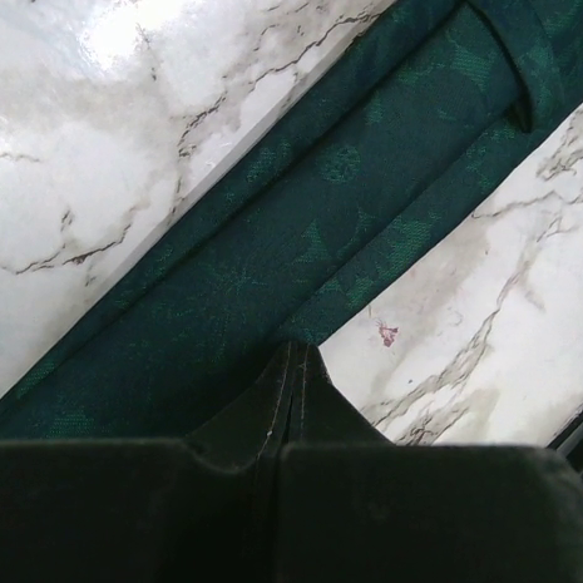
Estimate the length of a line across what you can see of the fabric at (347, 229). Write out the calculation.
Physical span ≈ 5.8 cm
Opposite edges: (261, 141), (395, 278)
Span in pixels = √((395 − 261)² + (278 − 141)²) = 192 px
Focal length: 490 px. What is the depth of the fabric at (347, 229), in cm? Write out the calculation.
Depth = focal length × physical span / span in pixels = 490 × 5.8 / 192 = 14.8 cm
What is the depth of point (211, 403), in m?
0.143
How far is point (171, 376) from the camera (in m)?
0.134
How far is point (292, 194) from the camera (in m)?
0.131
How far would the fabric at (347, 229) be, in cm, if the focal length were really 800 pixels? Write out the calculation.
Depth = focal length × physical span / span in pixels = 800 × 5.8 / 192 = 24.2 cm
